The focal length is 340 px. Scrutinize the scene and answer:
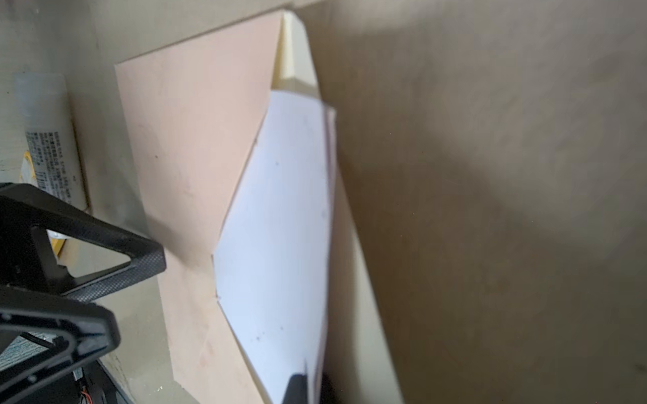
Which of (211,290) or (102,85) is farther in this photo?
(102,85)

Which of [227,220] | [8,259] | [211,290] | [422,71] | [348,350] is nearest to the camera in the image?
[422,71]

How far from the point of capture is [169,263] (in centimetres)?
15.8

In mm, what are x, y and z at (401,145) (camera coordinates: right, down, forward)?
(16, -11, 70)

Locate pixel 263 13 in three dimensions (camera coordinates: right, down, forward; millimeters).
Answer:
(-15, -44, 84)

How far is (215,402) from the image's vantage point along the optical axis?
162 mm

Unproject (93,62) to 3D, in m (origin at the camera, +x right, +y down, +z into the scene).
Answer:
(-0.116, -0.066, 0.166)

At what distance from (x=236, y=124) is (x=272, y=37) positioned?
0.03 meters

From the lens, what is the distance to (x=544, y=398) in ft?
0.22

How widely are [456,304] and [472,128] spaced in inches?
1.33

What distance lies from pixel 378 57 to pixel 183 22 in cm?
7.2

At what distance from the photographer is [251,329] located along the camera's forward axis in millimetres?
120

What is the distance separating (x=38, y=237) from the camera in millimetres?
156

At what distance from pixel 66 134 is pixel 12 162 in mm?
322

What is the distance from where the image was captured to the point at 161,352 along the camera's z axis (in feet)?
0.65

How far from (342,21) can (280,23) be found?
0.056ft

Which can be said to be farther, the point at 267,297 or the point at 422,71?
the point at 267,297

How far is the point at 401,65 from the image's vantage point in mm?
66

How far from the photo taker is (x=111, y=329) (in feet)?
0.38

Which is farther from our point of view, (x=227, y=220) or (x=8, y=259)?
(x=8, y=259)

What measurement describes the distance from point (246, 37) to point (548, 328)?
90mm

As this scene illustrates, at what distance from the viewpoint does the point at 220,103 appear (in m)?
0.10

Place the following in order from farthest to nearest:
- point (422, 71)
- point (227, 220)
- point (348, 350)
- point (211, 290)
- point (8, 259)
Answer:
1. point (8, 259)
2. point (211, 290)
3. point (227, 220)
4. point (348, 350)
5. point (422, 71)
